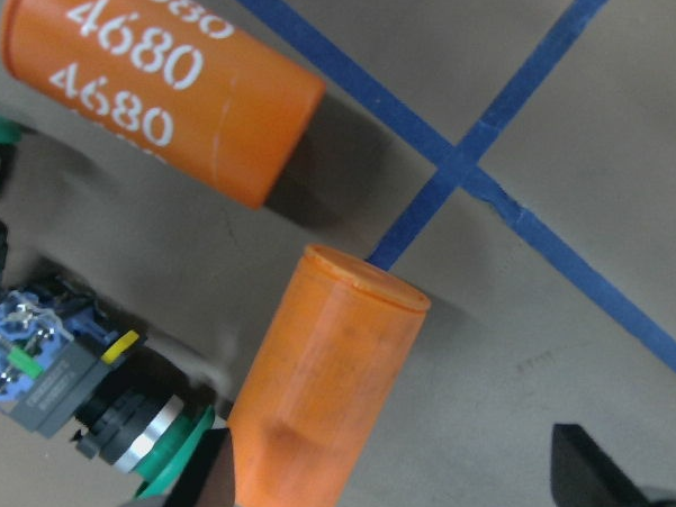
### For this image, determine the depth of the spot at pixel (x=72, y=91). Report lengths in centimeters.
14.4cm

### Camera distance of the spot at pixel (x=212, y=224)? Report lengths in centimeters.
18.9cm

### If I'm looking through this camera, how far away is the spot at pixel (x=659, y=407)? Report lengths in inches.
8.5in

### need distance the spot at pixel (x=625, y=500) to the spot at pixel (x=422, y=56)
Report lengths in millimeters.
148mm

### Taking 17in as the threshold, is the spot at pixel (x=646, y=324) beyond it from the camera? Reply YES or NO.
NO

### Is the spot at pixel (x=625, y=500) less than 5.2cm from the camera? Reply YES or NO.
NO

